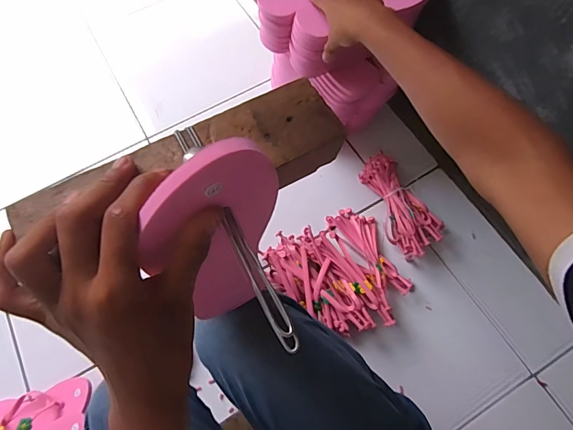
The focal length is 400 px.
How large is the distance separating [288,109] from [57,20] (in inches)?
42.00

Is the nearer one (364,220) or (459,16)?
(459,16)

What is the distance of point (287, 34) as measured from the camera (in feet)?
2.123

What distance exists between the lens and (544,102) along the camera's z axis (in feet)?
2.047

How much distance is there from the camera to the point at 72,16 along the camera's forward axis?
0.989 m

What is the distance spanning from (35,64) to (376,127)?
2.879ft

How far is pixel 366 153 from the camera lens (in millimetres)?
881

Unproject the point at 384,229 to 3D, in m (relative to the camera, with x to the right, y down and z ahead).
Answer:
(0.193, 0.024, 0.829)

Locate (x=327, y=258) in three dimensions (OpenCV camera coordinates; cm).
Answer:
(7.1, 7.7, 75.7)

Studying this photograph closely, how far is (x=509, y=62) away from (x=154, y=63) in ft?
2.539

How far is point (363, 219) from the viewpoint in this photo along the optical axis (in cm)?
83.0

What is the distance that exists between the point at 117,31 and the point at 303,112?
0.954 metres

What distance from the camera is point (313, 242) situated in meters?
0.765

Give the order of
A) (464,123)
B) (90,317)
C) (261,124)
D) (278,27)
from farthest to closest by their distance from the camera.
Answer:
(278,27), (464,123), (261,124), (90,317)

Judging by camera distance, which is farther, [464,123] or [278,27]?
[278,27]

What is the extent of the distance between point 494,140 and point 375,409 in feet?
0.990

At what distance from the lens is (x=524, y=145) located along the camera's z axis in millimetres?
336

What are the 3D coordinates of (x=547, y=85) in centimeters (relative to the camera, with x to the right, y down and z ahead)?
(37.6, -19.1, 60.5)

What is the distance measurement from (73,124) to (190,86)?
29.8 cm

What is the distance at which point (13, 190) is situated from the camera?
83.1cm

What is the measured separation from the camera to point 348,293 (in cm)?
73.5

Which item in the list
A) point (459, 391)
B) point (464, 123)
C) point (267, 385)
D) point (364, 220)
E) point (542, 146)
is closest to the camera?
point (542, 146)

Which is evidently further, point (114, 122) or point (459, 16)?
point (114, 122)
